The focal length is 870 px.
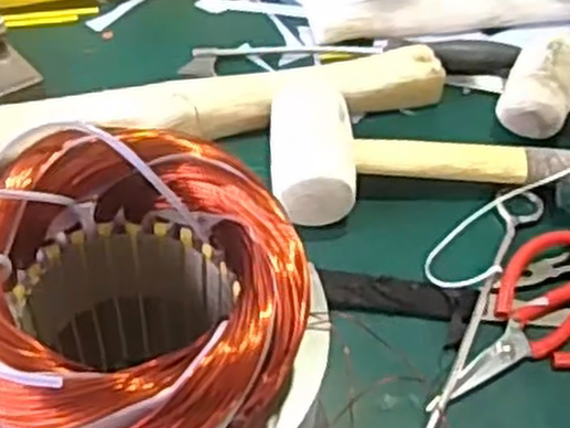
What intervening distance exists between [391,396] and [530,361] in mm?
87

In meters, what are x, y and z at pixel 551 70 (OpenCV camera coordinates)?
(0.184, -0.099, 0.615)

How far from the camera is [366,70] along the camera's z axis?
637 millimetres

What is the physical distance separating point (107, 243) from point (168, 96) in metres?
0.246

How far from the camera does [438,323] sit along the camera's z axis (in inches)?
20.51

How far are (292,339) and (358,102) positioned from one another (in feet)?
1.161

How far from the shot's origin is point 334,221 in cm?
55.7

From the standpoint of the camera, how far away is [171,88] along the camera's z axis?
0.612m

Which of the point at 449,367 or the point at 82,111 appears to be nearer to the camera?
the point at 449,367

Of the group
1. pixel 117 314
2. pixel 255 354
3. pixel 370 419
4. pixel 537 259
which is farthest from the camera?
pixel 537 259

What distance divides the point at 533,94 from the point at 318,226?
0.601 ft

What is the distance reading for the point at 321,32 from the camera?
2.289ft

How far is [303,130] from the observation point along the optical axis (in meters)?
0.579

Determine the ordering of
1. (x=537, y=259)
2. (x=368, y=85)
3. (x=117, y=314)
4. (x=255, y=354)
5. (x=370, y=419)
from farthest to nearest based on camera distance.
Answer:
(x=368, y=85)
(x=537, y=259)
(x=370, y=419)
(x=117, y=314)
(x=255, y=354)

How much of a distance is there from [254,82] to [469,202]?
6.65 inches

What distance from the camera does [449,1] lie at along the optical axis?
704 mm

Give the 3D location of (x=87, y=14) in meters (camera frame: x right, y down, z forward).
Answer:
(-0.158, -0.159, 0.703)

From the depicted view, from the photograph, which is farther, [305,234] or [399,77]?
[399,77]

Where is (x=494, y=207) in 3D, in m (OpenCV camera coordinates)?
(0.139, -0.004, 0.585)

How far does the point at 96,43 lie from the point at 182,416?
0.464 meters

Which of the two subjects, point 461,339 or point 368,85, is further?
point 368,85

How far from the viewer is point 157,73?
658mm

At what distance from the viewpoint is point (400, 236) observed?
1.857 ft
